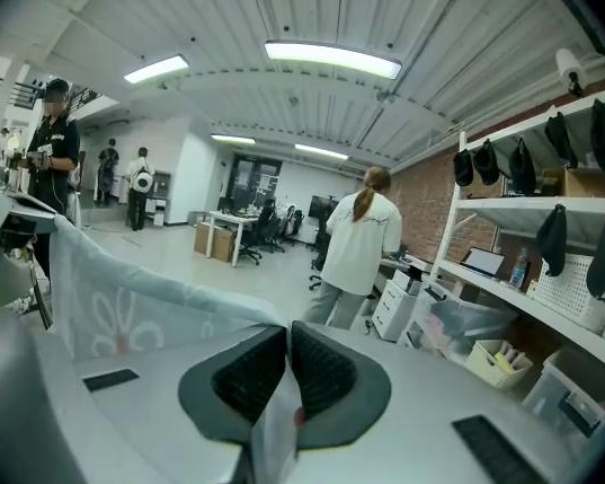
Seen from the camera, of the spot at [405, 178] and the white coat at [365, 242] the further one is the spot at [405, 178].
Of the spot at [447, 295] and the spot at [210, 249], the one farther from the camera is the spot at [210, 249].
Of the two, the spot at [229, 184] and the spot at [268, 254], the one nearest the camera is the spot at [268, 254].
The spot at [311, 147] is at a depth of 3.36 m.
